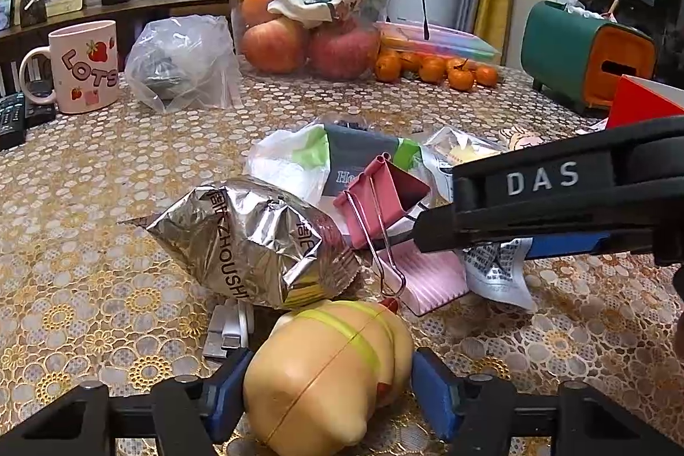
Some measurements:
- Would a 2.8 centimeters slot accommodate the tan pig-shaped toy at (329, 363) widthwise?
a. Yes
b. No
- b
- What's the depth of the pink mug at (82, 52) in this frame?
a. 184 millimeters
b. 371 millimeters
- b
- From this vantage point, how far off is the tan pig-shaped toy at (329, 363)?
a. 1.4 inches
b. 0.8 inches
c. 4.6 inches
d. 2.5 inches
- c
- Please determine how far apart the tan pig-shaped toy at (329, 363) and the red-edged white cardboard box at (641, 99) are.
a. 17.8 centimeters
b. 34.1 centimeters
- b
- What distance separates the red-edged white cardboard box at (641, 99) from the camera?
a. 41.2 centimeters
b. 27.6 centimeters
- b
